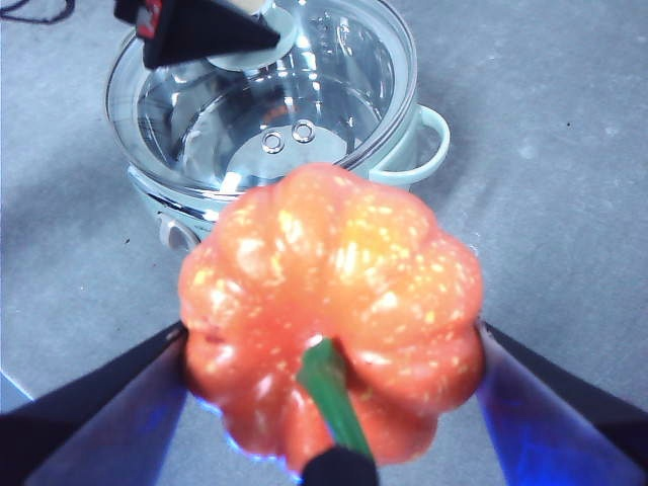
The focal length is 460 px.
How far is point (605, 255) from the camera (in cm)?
40.4
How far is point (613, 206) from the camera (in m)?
0.427
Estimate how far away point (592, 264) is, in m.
0.401
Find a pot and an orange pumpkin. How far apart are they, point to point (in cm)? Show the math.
Pot: pixel (411, 151), depth ≈ 35.2 cm
Orange pumpkin: pixel (334, 294), depth ≈ 10.4 cm
Difference across the image ≈ 10.2 cm
Depth difference = 35.2 - 10.4 = 24.8 cm
Straight-line distance = √(difference across the image² + depth difference²) = √(10.2² + 24.8²) = 26.8 cm
